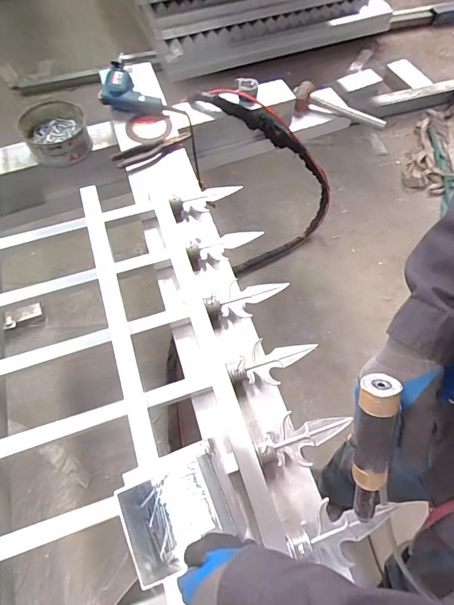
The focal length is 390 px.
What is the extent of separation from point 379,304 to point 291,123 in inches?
29.18

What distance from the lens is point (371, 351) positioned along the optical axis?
1387 millimetres

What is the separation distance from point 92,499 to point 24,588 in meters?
0.27

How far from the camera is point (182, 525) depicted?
470 millimetres

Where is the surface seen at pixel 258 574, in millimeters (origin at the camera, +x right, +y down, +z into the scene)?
(27, 233, 330)

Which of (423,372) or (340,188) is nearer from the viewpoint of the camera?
(423,372)

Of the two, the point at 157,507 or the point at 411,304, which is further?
the point at 157,507

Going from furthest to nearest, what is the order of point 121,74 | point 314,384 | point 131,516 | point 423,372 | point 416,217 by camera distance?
point 416,217
point 314,384
point 121,74
point 131,516
point 423,372

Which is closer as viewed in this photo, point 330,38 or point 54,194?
point 54,194

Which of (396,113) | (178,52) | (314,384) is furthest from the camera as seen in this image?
(178,52)

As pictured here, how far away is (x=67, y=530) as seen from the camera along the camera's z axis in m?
0.54

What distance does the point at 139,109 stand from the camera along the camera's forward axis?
41.86 inches

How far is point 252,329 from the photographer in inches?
27.70

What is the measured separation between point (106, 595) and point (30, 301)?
854 millimetres

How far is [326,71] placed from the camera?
240.5 centimetres

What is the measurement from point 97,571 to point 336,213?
61.93 inches

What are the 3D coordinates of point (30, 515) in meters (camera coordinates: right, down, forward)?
(-0.591, 0.639, 1.157)

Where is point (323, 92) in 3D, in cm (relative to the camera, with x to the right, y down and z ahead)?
(31.2, -67.8, 124.8)

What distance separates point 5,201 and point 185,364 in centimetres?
78.6

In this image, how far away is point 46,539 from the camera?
0.54 metres

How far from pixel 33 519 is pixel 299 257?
1299mm

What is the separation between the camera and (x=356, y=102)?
209.0cm

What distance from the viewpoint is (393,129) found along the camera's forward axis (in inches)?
77.21
